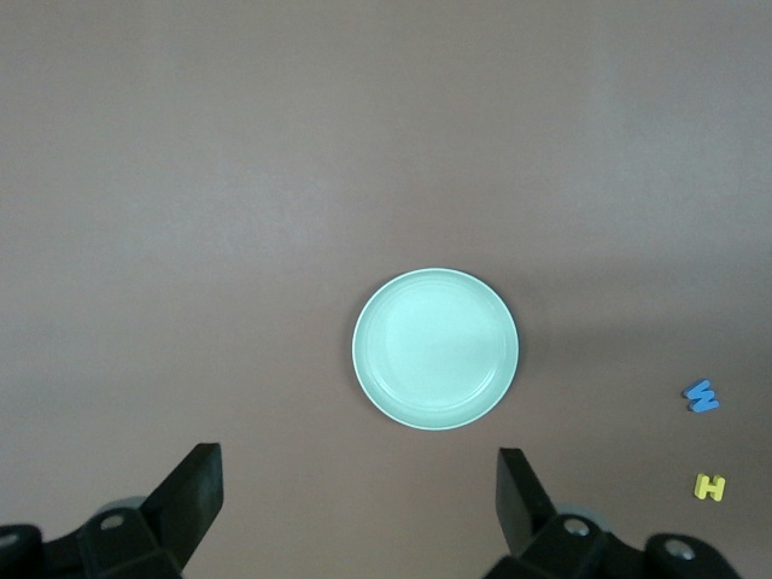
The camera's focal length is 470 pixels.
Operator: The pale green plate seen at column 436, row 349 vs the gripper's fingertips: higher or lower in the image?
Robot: higher
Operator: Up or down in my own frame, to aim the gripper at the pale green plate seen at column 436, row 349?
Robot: down
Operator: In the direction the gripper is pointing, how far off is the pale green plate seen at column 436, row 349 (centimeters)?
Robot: ~41.7 cm
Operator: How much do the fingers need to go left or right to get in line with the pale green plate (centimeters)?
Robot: 6.7 cm right
